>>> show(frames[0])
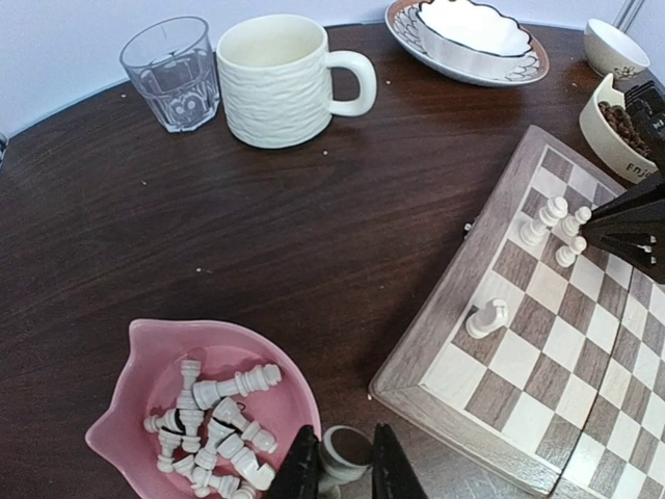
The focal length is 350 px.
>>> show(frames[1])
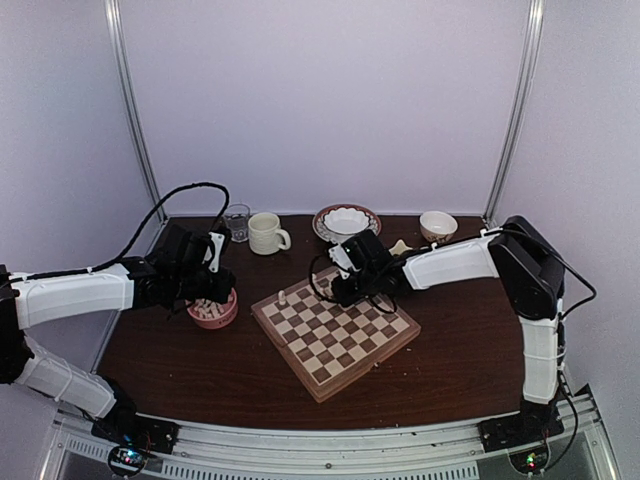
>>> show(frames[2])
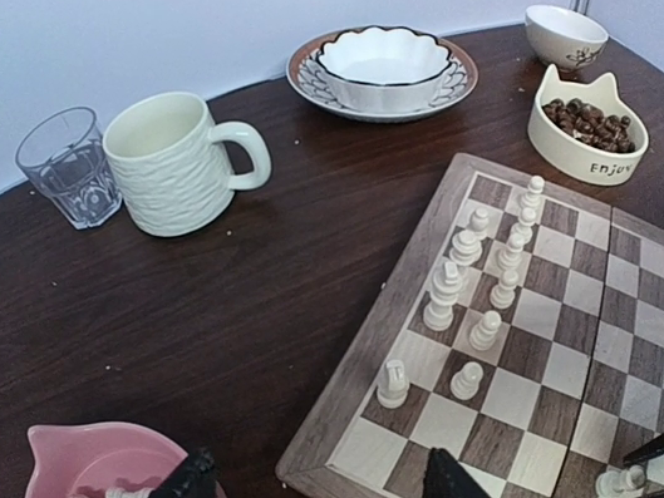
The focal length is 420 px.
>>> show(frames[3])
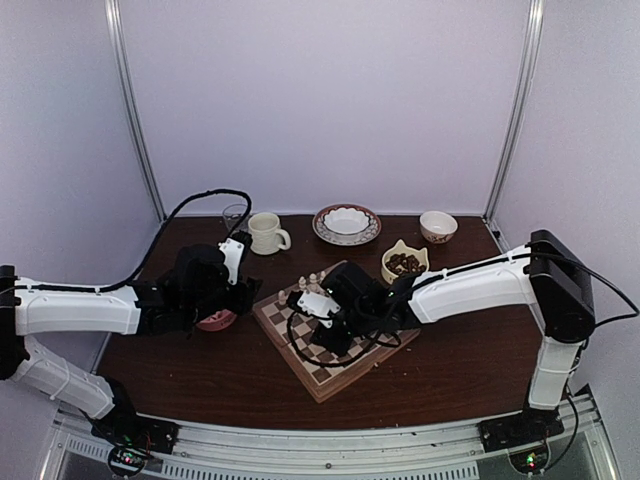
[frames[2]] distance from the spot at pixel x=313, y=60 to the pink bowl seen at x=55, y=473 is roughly 455mm
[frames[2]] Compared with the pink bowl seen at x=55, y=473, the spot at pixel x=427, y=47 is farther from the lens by 236mm.
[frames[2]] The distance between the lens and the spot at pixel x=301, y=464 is 205mm.
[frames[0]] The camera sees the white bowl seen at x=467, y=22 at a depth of 356mm.
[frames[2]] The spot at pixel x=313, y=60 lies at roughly 446mm from the camera.
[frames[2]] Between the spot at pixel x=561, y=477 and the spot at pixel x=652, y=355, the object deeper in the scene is the spot at pixel x=652, y=355.
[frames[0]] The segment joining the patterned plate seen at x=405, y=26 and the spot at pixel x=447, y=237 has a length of 277mm.
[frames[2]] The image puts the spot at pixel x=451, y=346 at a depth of 241mm.
